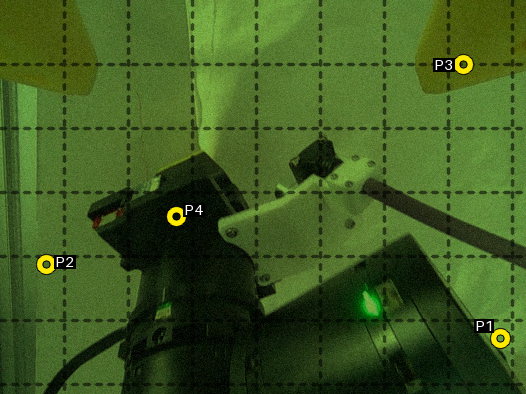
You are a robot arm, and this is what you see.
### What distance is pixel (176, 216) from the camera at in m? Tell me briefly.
Depth: 0.148m.

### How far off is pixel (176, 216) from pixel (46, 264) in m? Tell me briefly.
About 0.176m, straight-line.

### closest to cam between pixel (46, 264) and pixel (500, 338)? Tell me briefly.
It's pixel (46, 264).

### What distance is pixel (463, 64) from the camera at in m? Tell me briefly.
0.076m, roughly.

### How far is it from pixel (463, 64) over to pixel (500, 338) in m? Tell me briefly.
Around 0.535m.

